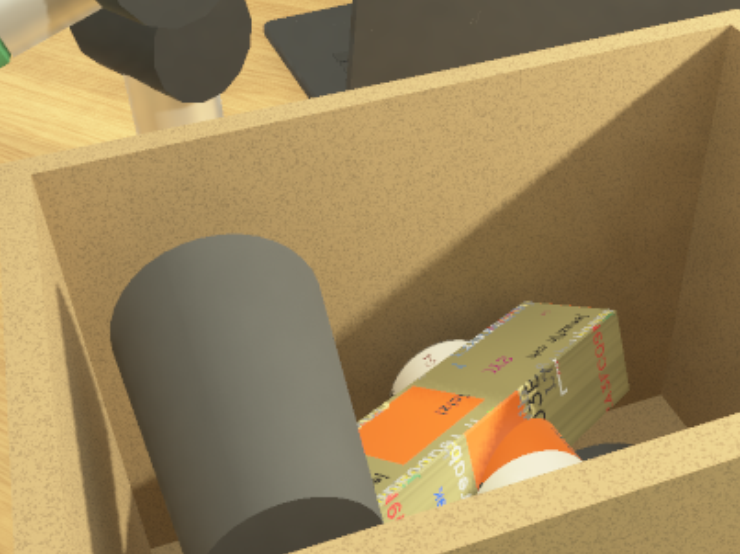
Prompt: i need the depth for the cup at x=241, y=402
In metres, please.
Response: About 0.267 m

Prompt: depth of the spot at x=78, y=485
In metres, please.
Response: About 0.261 m

Prompt: Camera-to-spot at x=267, y=354 range? In metres, please.
Response: About 0.280 m

Prompt: Please compare the spot at x=632, y=422 and the spot at x=303, y=400 and say which is nearer to the camera.
Response: The spot at x=303, y=400

Prompt: Of the spot at x=101, y=336 and the spot at x=632, y=400, which lies nearer to the camera?
Response: The spot at x=101, y=336

Prompt: Can you measure the cup at x=241, y=402 to the spot at x=632, y=422? In metres, please.
Response: About 0.308 m

Prompt: what depth is the spot at x=441, y=459 at
In metres, please.
Response: About 0.335 m

